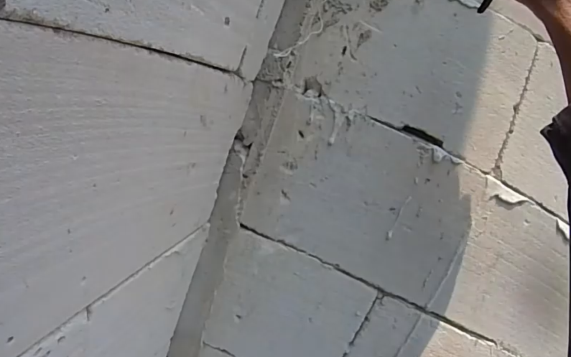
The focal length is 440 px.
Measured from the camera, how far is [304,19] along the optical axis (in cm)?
54.9

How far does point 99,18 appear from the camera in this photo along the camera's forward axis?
19.8cm

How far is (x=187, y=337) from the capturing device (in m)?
0.659

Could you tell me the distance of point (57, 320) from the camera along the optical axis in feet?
0.862

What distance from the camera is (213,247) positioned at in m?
0.617

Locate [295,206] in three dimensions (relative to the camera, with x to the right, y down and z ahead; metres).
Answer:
(0.013, 0.037, 0.591)

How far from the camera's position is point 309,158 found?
1.889 ft

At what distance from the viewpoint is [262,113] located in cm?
57.1

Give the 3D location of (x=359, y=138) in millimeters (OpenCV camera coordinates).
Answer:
(95, -53, 560)

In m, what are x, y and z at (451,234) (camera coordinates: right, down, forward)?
(0.222, 0.065, 0.557)

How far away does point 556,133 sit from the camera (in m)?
0.309

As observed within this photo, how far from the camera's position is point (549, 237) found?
533 millimetres
